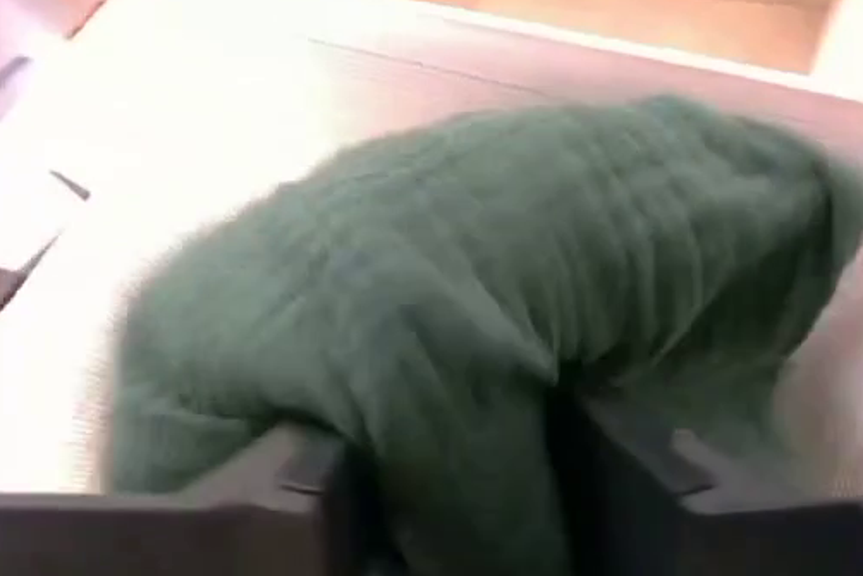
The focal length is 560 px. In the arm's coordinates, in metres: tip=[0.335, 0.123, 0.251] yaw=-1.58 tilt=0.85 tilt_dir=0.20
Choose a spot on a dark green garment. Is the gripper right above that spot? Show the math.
Dark green garment: at (459, 439)
Spot straight below the gripper: (471, 385)
Gap right in the image ≈ 0.003 m
Gap up in the image ≈ -0.016 m
Image right, in the arm's axes = (cos(yaw), sin(yaw)) = (cos(-1.58), sin(-1.58)) = (-0.009, -1.000)
Image up, in the arm's axes = (-sin(yaw), cos(yaw)) = (1.000, -0.009)
Move = gap right · image right + gap up · image up = 0.003 · (-0.009, -1.000) + (-0.016) · (1.000, -0.009) = (-0.016, -0.003) m
Target = tip + move = (0.335, 0.123) + (-0.016, -0.003) = (0.319, 0.120) m
Distance to move = √((-0.016)² + (-0.003)²) = 0.016 m
Lined up (within 0.02 m)? 0.016 < 0.02, so yes
